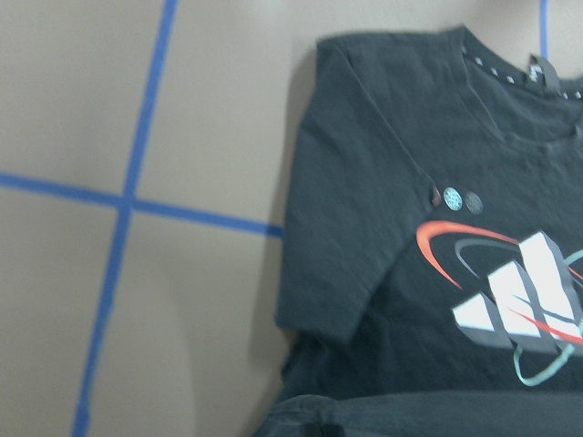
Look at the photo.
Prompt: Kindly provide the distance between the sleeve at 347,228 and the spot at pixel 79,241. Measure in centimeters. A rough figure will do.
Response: Roughly 20 centimeters.

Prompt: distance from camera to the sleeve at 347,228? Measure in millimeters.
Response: Roughly 347 millimeters.

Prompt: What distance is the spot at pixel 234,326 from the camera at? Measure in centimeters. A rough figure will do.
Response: That's 32 centimeters.

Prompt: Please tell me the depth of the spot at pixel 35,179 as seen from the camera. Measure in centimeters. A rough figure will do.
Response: Around 30 centimeters.

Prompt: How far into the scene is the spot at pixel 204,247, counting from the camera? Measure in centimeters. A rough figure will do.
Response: 33 centimeters from the camera.

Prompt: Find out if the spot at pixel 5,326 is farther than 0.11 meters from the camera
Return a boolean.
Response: true

